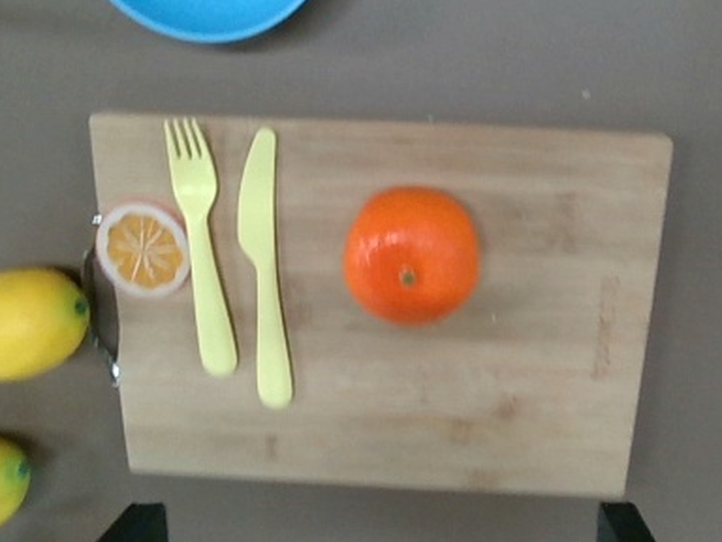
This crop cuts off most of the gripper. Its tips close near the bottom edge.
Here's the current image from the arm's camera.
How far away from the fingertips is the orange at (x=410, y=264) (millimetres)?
~213 mm
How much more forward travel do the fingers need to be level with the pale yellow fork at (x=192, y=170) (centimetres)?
~25.5 cm
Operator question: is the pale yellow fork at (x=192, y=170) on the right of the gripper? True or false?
false
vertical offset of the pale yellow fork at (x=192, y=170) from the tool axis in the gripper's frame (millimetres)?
81 mm up
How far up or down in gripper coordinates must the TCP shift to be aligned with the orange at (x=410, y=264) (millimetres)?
33 mm up
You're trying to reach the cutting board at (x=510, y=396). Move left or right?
right
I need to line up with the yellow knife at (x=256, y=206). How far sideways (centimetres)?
9.1 cm left
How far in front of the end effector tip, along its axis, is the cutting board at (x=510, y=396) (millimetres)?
~289 mm
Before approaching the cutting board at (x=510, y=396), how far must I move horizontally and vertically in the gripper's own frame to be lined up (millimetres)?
60 mm right and 59 mm down
